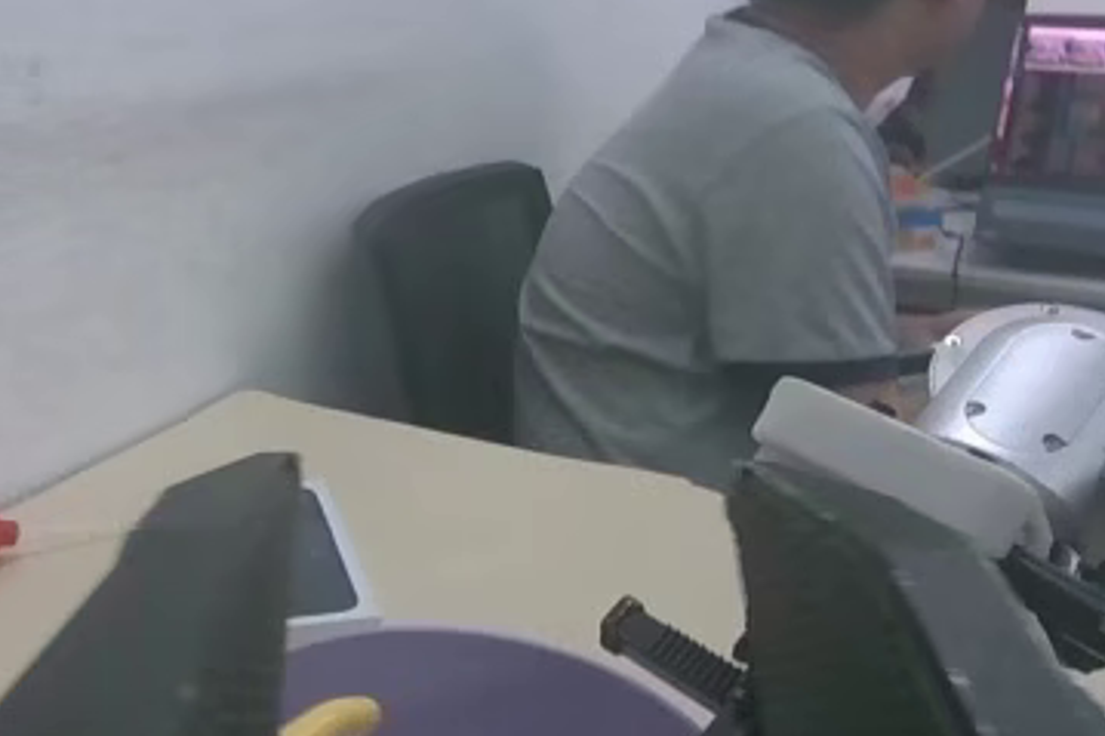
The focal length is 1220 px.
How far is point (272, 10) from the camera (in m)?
0.94
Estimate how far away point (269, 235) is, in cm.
97.4
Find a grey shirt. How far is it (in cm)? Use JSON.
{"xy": [718, 238], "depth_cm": 96.1}
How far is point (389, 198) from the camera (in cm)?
110.1
